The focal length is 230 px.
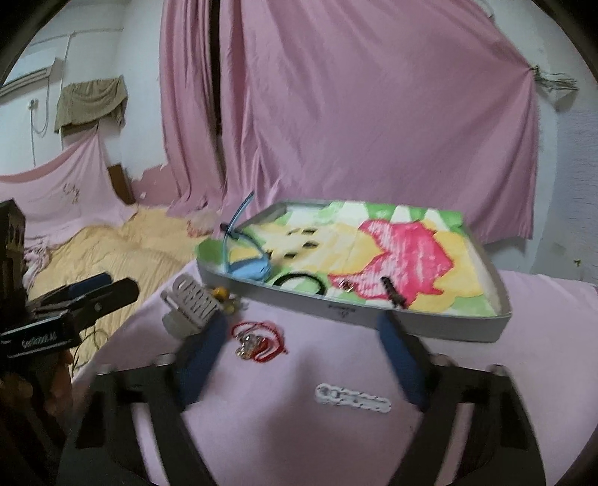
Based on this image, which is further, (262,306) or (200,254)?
(200,254)

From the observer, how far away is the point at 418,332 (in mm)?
177

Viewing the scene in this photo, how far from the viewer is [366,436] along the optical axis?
11.3 centimetres

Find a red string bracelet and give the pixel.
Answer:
[258, 337]

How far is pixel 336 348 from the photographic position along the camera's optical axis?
0.182 metres

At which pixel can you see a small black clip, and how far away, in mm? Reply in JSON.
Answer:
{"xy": [392, 292], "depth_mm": 230}

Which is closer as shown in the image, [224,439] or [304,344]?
[224,439]

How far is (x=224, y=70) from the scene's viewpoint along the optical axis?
83.4 centimetres

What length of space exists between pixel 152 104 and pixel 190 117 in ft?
2.166

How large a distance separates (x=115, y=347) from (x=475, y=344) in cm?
36.6

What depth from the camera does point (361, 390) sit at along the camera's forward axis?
0.146 meters

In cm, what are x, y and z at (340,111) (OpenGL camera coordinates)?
(16.8, 59.5, -83.9)

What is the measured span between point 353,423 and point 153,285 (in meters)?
0.808

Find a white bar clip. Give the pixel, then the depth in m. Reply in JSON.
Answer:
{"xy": [353, 398], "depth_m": 0.140}

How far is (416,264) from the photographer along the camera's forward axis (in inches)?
11.07

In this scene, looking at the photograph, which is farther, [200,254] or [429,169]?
[429,169]

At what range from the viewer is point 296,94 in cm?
83.6

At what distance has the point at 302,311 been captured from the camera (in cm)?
21.9

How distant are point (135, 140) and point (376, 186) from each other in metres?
2.173

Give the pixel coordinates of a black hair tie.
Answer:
[299, 281]

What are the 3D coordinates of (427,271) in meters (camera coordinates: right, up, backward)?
(0.161, -0.026, -0.263)
